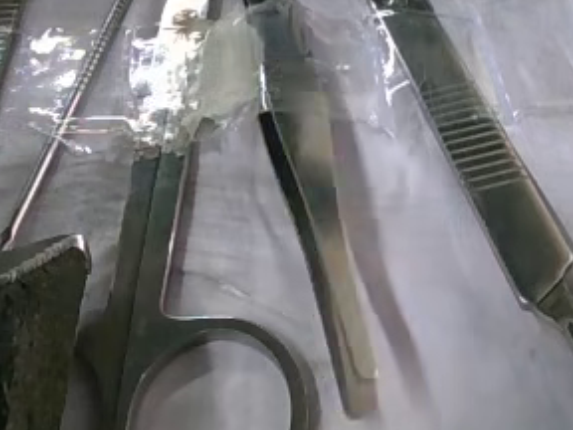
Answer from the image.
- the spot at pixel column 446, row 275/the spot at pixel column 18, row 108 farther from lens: The spot at pixel column 18, row 108.
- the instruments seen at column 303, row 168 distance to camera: 0.112 meters.
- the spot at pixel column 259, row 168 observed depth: 0.116 meters.
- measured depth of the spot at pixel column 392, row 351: 0.097 meters.
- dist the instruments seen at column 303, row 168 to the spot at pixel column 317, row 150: 0.004 meters.
